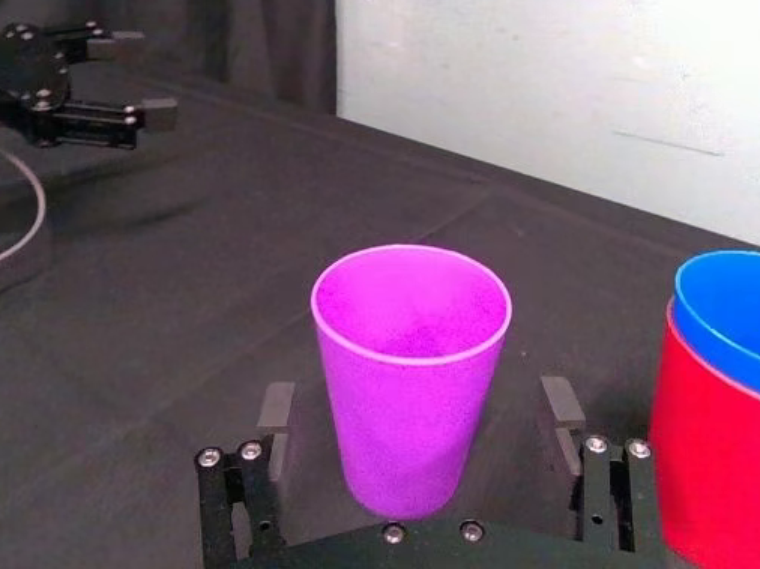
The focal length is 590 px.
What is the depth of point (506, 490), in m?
0.222
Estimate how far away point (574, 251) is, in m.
0.377
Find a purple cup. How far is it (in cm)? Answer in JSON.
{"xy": [412, 373], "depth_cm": 16.4}
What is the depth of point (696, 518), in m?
0.188
